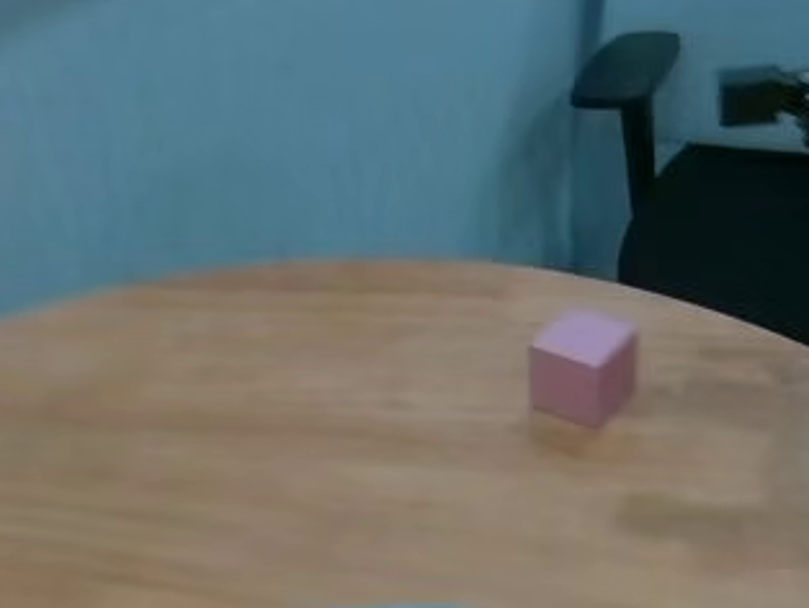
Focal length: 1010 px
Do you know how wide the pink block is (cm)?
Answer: 4.2
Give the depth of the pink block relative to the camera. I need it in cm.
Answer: 37.2
